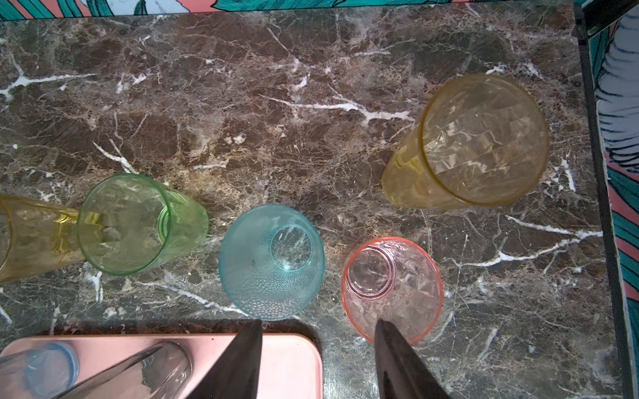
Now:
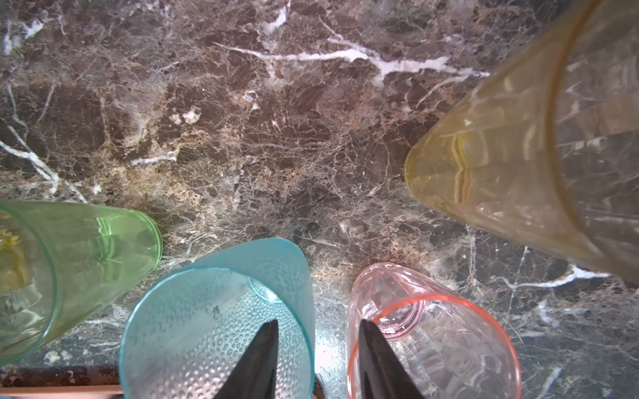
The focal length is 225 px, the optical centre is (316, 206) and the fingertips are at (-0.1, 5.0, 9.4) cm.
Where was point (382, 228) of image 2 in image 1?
[367, 220]
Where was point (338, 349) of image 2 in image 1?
[333, 311]
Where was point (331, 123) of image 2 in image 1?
[333, 148]
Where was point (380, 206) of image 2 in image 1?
[366, 204]
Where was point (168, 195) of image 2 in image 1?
[217, 191]
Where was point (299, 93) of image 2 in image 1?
[312, 128]
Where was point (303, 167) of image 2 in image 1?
[313, 175]
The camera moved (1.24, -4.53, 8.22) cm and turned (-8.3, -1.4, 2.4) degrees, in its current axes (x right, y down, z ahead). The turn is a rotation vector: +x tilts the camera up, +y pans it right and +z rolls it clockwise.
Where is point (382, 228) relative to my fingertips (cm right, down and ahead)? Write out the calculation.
Same point in image 1: (367, 220)
Lens distortion: small
Without the rotation = (367, 220) rotated by (8.3, 1.4, -2.4) degrees = (373, 185)
Parallax in y = 185 - 228 = -43 px
Pixels from centre = 185 - 206 = -21 px
Depth = (focal length × move down - pixels from centre × move ahead) / parallax = (225 × (-4.53) - (-21) × 8.22) / (-43) = (-1019.25 - (-172.62)) / (-43) = -846.63 / (-43) = 19.7 cm
Right of the camera = (x - centre x) × depth / focal length = (382 - 316) × 19.7 / 225 = 5.8 cm
Down from the camera = (y - centre y) × depth / focal length = (228 - 206) × 19.7 / 225 = 1.9 cm
Offset = (right, down, depth) - fingertips = (5.8, 1.9, 19.7) - (-0.1, 5.0, 9.4) = (5.9, -3.1, 10.3) cm
If I closed now, would that point be between the fingertips? no
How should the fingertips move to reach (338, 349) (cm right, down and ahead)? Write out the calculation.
Same point in image 1: (333, 311)
Lens distortion: small
Without the rotation = (333, 311) rotated by (8.3, 1.4, -2.4) degrees = (341, 273)
Parallax in y = 273 - 349 = -76 px
Pixels from centre = 273 - 206 = 67 px
Depth = (focal length × move down - pixels from centre × move ahead) / parallax = (225 × (-4.53) - 67 × 8.22) / (-76) = (-1019.25 - 550.74) / (-76) = -1569.99 / (-76) = 20.7 cm
Right of the camera ≈ 2.0 cm
Down from the camera ≈ 12.3 cm
Offset = (right, down, depth) - fingertips = (2.0, 12.3, 20.7) - (-0.1, 5.0, 9.4) = (2.1, 7.3, 11.3) cm
If I closed now, would that point be between the fingertips? no
